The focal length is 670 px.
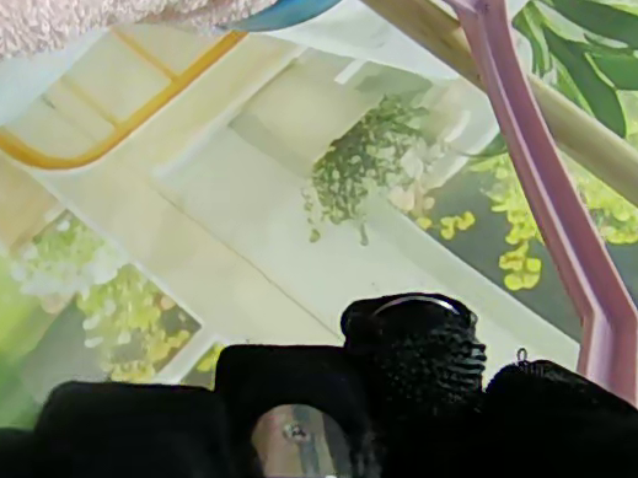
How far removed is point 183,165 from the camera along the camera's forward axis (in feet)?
1.449

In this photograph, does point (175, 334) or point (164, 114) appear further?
point (164, 114)

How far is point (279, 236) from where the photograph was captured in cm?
41.9

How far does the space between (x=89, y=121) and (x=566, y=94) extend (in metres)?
0.318

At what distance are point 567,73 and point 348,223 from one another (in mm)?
182

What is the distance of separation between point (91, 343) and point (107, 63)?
0.664 ft

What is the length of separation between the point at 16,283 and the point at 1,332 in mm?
32

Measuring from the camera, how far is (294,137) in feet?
1.458

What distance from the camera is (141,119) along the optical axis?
458 millimetres

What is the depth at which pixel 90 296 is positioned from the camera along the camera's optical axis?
408mm

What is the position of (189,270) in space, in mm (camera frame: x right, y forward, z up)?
(-80, 412, -20)

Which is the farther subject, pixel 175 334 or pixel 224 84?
pixel 224 84

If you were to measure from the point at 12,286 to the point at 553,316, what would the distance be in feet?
1.086

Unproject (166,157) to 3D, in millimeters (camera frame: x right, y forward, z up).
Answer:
(-101, 444, 52)

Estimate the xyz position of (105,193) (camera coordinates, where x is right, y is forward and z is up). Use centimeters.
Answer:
(-14.0, 43.6, 2.9)

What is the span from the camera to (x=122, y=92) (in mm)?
467

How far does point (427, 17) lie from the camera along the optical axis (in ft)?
0.973

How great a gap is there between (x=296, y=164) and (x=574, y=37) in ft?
0.685

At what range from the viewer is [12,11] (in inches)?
4.51

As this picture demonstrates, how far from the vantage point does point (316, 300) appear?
402 millimetres
